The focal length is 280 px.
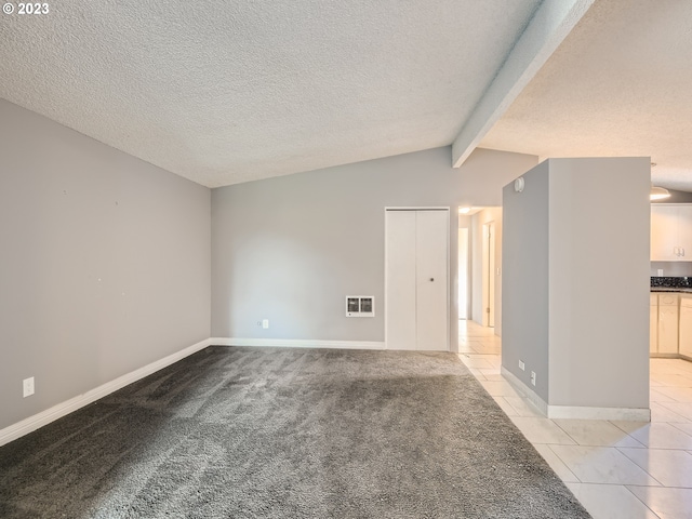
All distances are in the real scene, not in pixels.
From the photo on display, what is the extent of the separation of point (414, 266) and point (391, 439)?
2575 millimetres

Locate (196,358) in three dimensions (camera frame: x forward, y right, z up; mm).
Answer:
(3740, -1969, -1301)

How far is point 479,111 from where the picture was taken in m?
2.98

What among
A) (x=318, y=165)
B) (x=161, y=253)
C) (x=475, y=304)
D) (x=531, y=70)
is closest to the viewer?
(x=531, y=70)

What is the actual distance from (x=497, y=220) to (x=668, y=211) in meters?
2.28

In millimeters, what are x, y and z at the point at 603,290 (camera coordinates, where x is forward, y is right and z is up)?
(2320, 2103, -251)

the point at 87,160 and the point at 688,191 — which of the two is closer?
the point at 87,160

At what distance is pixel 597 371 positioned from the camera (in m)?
2.31

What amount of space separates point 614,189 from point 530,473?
7.25ft

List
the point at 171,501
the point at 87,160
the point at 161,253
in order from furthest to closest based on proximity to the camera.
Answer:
the point at 161,253, the point at 87,160, the point at 171,501

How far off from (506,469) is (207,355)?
3.57 metres

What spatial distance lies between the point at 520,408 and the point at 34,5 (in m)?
4.13

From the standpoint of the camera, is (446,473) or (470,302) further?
(470,302)

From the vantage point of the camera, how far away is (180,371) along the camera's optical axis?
3297 mm

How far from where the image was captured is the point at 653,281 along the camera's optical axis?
451 cm

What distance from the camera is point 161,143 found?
2.85 meters

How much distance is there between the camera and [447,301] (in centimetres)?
417

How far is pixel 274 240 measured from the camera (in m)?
4.30

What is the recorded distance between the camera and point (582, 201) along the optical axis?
2.33 m

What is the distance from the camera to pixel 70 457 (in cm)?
182

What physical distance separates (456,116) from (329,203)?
78.3 inches

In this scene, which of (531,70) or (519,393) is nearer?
(531,70)

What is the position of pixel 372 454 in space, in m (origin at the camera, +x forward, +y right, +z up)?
(1.85, 0.17, -1.27)
